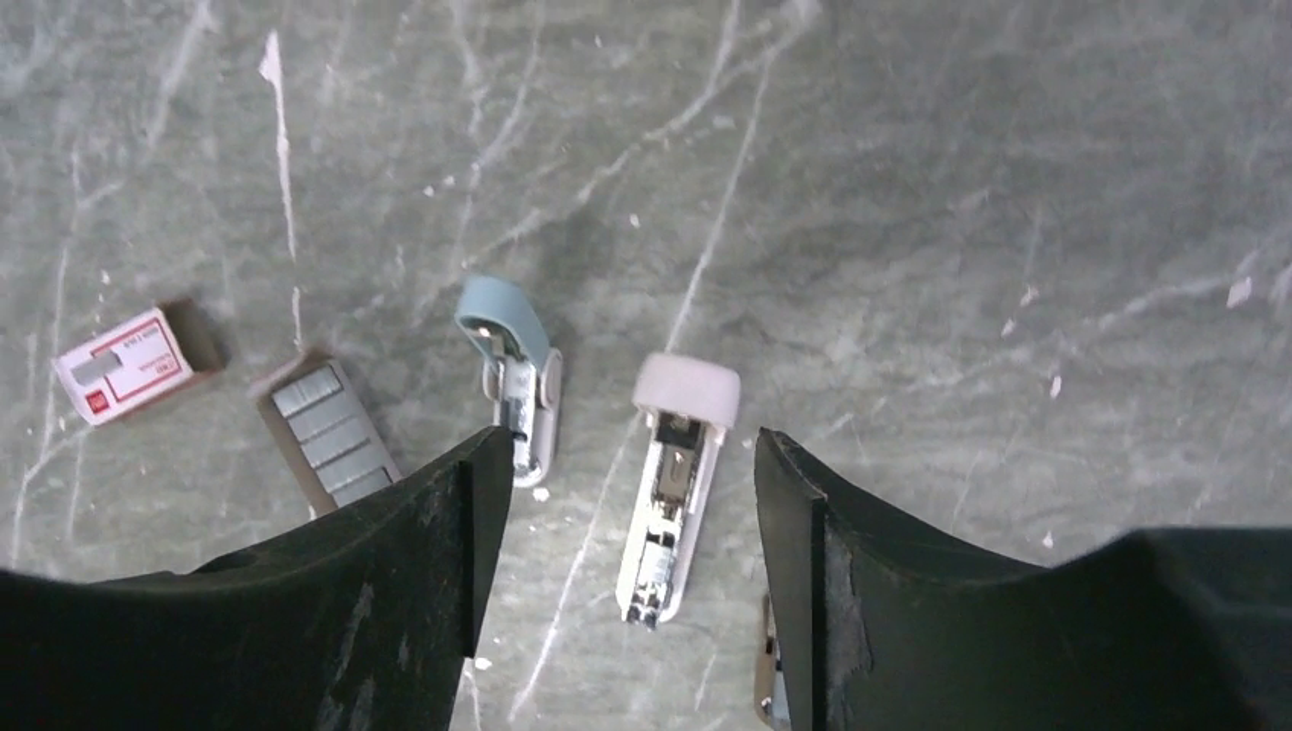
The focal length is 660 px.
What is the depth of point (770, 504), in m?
0.124
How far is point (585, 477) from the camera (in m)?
0.304
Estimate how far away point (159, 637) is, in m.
0.047
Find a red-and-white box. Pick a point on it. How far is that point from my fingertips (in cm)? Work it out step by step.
Where the fingertips would meet: pixel (632, 445), depth ≈ 14.9 cm
Red-and-white box: pixel (154, 354), depth ≈ 30.4 cm
Ahead = object depth - fingertip depth = 30.4 - 14.9 = 15.5 cm
Right of the fingertips ≈ -22.8 cm
Down from the fingertips ≈ -2.2 cm
Straight-line distance = √(ahead² + right² + down²) = √(15.5² + (-22.8)² + (-2.2)²) = 27.7 cm
